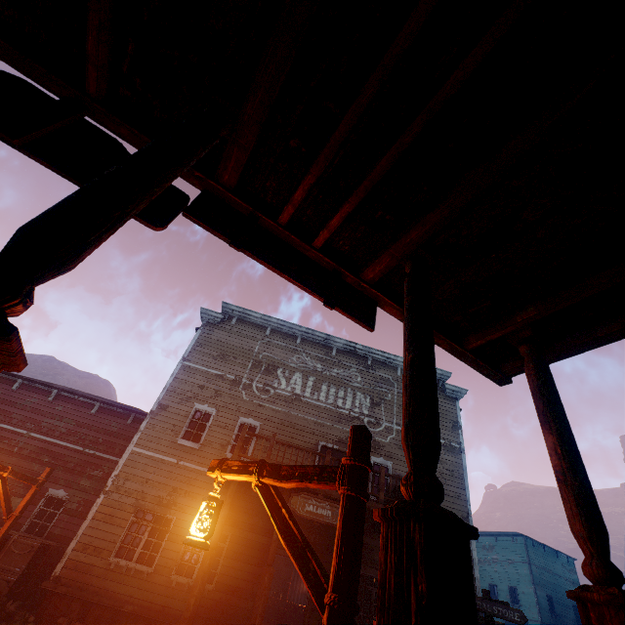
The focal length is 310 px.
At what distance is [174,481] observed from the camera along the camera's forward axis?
1157cm

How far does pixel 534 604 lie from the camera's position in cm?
2719

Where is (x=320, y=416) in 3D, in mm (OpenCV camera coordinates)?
(382, 4787, 14383)

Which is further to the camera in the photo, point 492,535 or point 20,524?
point 492,535

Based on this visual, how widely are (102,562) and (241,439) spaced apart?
18.9 feet

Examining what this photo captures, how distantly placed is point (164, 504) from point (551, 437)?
12.5 meters

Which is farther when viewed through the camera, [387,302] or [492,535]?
[492,535]

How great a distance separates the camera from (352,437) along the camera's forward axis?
264cm

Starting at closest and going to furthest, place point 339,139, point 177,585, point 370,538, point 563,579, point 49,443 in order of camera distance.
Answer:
point 339,139 → point 177,585 → point 370,538 → point 49,443 → point 563,579

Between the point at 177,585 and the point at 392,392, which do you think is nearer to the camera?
the point at 177,585

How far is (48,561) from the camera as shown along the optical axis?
441 inches

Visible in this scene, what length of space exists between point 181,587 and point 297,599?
13.4 m

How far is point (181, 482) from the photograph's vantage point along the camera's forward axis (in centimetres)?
1160

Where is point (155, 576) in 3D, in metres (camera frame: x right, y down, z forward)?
(-4.95, 8.35, 9.88)

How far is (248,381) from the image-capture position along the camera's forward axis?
14703 mm

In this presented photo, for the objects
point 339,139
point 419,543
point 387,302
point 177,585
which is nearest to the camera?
point 419,543

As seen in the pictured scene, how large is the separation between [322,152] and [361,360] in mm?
15272

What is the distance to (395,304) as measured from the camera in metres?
3.23

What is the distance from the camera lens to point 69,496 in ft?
42.3

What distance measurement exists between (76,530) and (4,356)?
16.4m

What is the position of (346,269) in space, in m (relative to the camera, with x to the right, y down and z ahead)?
(0.33, -0.43, 3.07)

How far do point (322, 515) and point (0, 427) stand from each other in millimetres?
15014

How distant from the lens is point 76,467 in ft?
44.6
